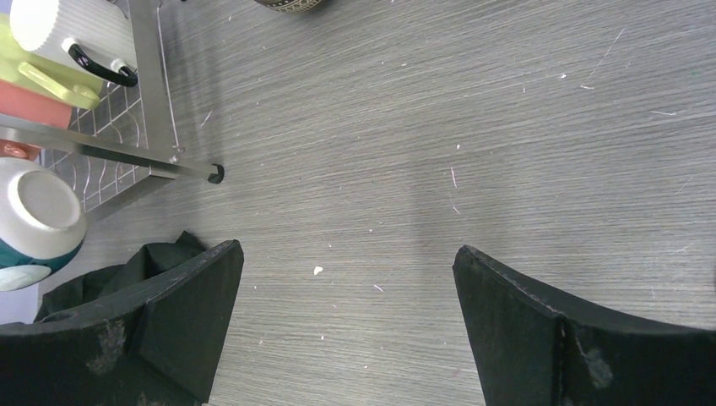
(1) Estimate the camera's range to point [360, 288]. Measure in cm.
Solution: 32.6
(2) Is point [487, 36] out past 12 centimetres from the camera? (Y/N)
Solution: Y
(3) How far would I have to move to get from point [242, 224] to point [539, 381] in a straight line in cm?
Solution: 36.0
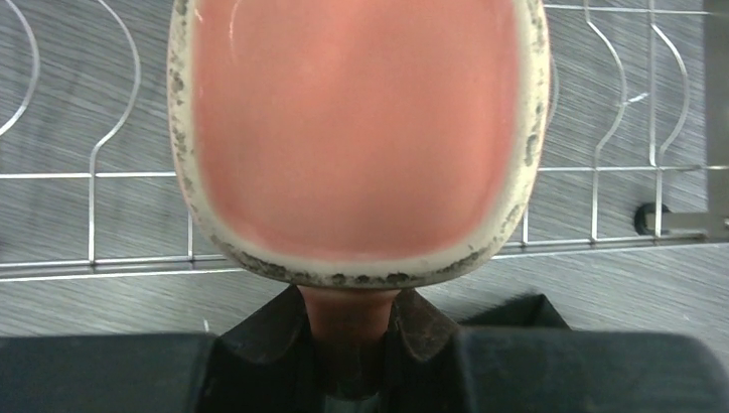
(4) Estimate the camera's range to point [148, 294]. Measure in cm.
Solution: 21.9
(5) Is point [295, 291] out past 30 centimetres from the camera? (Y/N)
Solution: N
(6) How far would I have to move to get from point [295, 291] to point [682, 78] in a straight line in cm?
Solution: 30.7
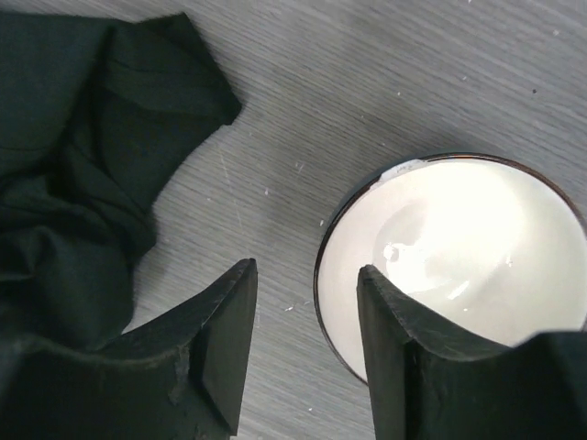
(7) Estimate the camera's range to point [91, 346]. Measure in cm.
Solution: 18.6
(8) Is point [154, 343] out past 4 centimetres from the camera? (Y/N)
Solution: Y
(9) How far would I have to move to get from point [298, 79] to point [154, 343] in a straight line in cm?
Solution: 16.0
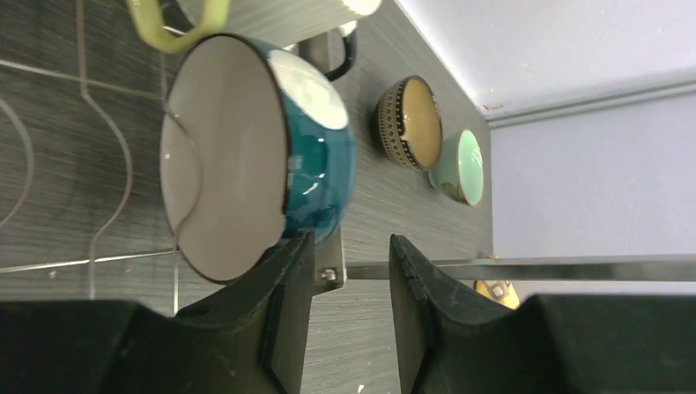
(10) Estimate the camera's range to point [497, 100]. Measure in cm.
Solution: 84.9
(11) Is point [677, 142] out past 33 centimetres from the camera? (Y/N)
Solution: Y
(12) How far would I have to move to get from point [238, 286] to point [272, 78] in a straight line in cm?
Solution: 8.4
